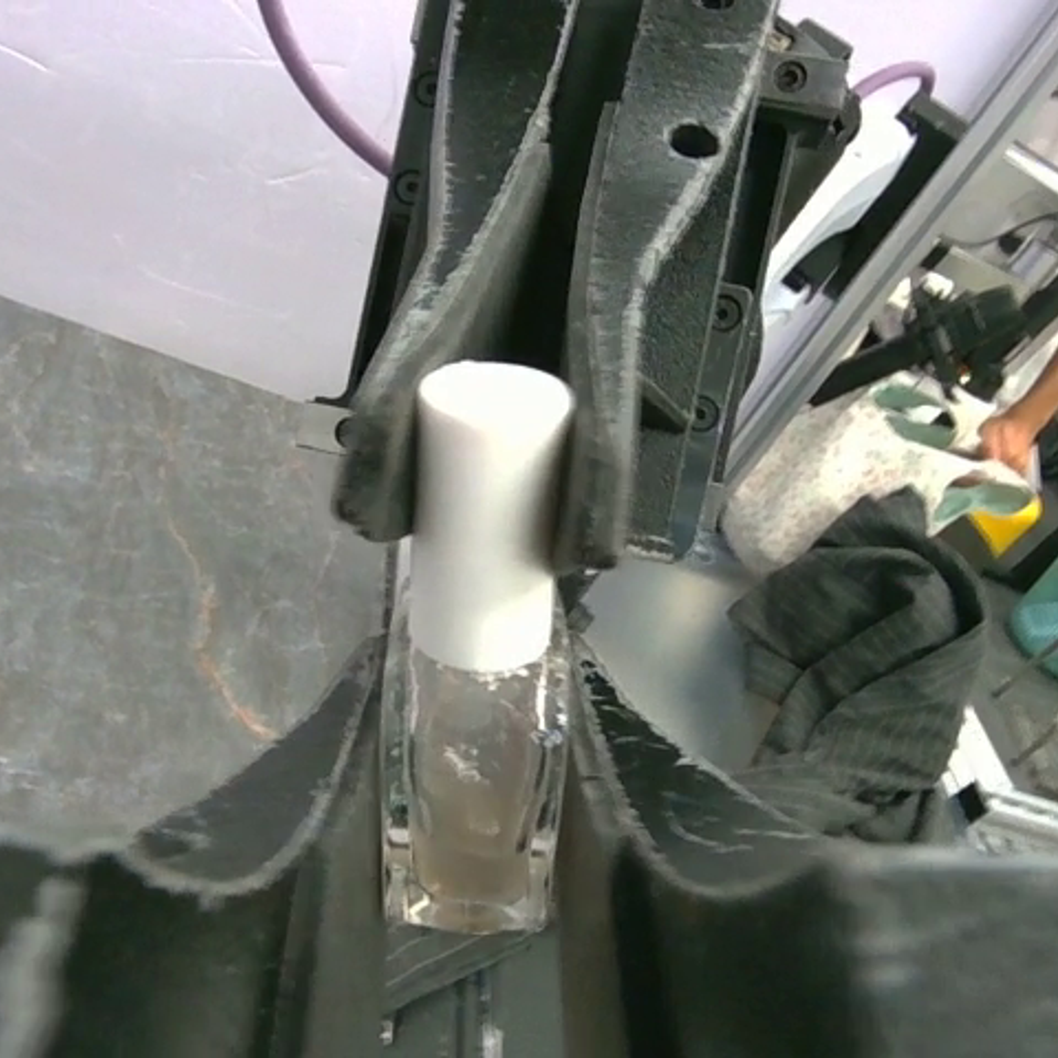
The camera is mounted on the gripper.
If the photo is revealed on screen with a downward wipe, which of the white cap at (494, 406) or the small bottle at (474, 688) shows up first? the white cap
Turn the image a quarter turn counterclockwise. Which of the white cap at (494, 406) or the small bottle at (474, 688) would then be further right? the small bottle
